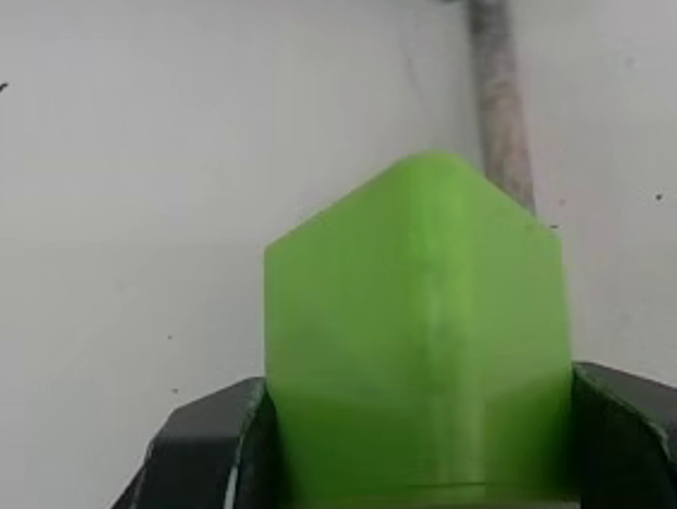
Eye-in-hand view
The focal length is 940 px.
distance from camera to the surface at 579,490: 3.5 in
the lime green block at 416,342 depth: 3.1 in
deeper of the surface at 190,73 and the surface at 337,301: the surface at 190,73
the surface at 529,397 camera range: 3.3 in
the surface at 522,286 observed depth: 3.5 in
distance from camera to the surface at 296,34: 4.8 in
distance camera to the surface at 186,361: 4.2 in
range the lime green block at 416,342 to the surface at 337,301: 0.5 in
